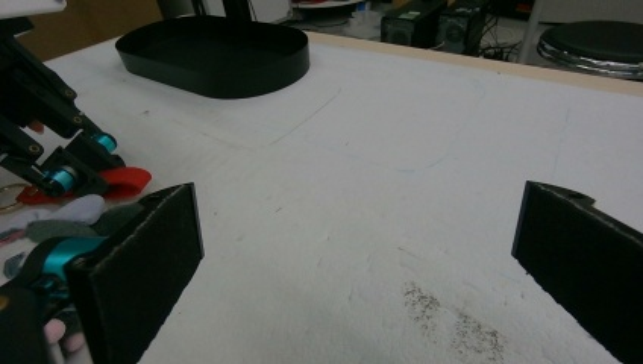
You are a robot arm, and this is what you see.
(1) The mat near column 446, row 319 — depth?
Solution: Its depth is about 161 millimetres.
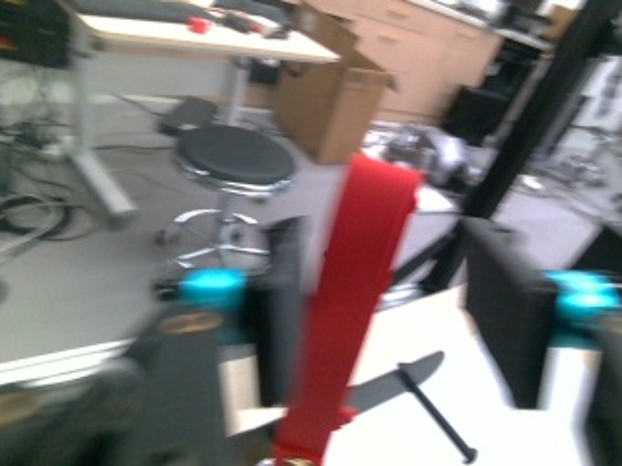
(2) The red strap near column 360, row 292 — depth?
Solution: Its depth is about 96 millimetres.
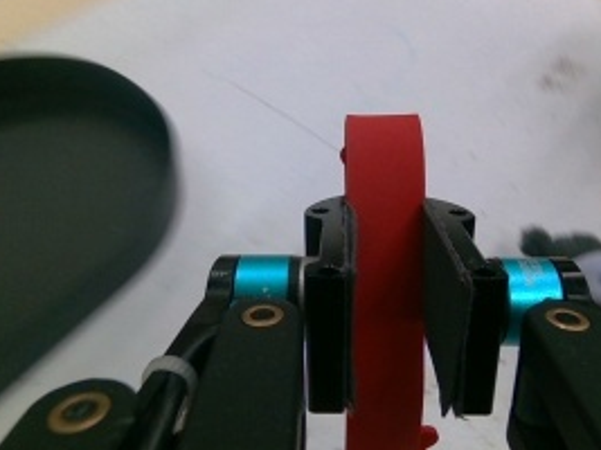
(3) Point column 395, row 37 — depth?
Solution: Its depth is about 367 millimetres.
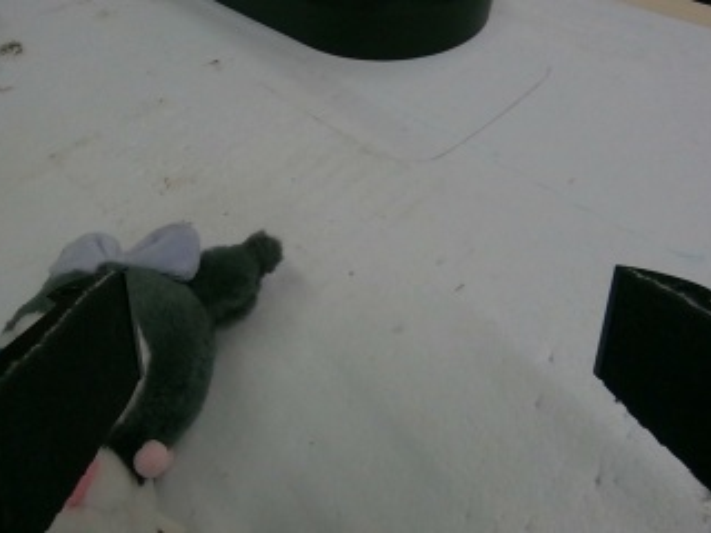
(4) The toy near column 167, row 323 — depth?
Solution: Its depth is about 133 millimetres.
